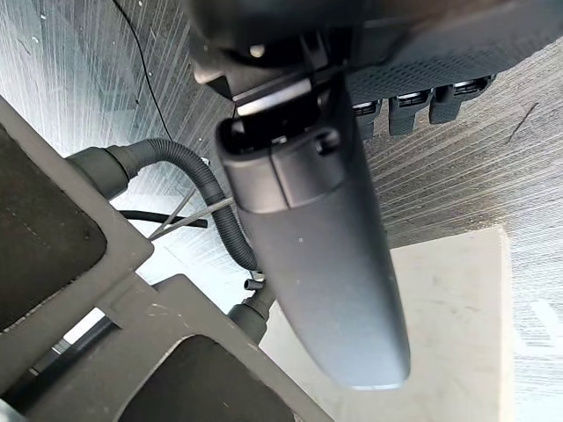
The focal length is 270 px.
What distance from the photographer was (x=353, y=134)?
48 millimetres

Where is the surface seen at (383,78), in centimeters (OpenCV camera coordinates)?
(2.2, -3.1, 6.0)

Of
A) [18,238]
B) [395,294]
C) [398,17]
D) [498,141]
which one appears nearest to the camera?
[398,17]

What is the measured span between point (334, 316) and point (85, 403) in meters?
0.20

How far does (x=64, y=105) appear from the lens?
3.306 ft

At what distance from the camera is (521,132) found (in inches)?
17.95

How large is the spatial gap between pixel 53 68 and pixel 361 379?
4.275 feet

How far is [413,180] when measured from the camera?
1.993 feet

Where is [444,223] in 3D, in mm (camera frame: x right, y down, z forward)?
(378, 23, 639)

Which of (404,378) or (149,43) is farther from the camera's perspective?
(149,43)

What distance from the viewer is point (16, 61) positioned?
99.6cm

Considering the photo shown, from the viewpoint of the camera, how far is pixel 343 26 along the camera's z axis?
43 mm

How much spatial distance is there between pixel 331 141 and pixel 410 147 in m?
0.59

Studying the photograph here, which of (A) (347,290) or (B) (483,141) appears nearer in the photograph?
(A) (347,290)

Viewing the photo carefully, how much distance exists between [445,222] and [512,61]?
663mm

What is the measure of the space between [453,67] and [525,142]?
562 mm

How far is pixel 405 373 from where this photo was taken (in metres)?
0.08

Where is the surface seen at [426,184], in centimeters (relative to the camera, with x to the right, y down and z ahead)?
(31.4, -6.9, 60.1)

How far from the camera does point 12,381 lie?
0.15 meters

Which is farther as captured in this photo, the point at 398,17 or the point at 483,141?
the point at 483,141

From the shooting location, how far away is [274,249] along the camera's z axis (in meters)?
0.06

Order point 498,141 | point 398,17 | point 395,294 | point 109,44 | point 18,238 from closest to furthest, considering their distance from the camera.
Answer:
point 398,17 → point 395,294 → point 18,238 → point 498,141 → point 109,44
